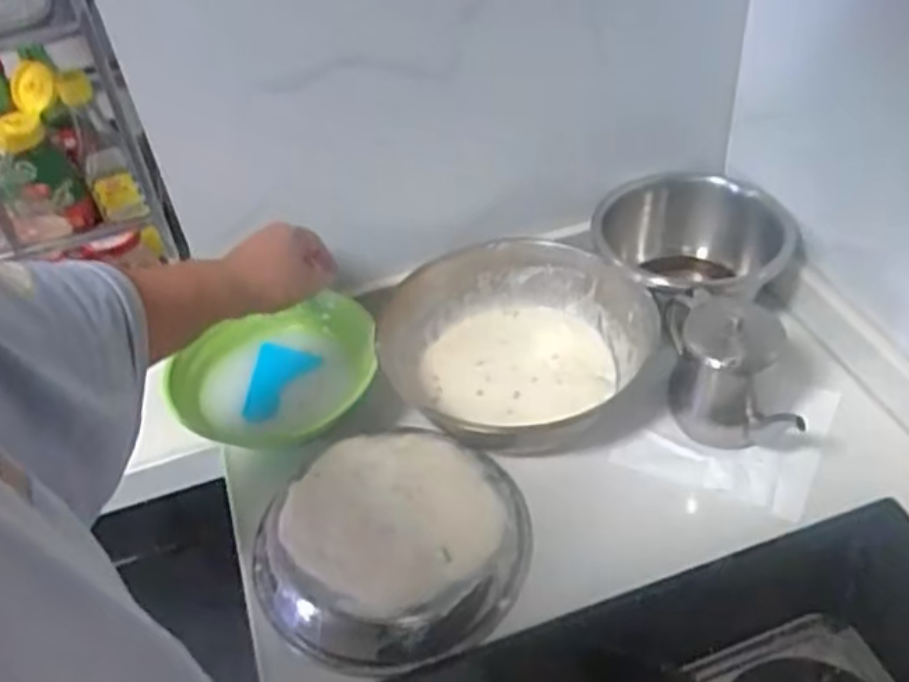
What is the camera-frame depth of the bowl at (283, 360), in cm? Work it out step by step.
Edges: (171, 408), (375, 347)
Physical size across the view ≈ 20.5 cm
Size in the image = √((375 - 171)² + (408 - 347)²) = 213 px
Focal length ≈ 850 px
Distance from the camera = focal length · physical size / size in the image = 850 · 20.5 / 213 = 81.8 cm
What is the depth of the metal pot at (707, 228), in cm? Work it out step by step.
Edges: (591, 223), (798, 241)
Physical size across the view ≈ 21.3 cm
Size in the image = √((798 - 591)² + (241 - 223)²) = 208 px
Distance from the camera = focal length · physical size / size in the image = 850 · 21.3 / 208 = 87.0 cm
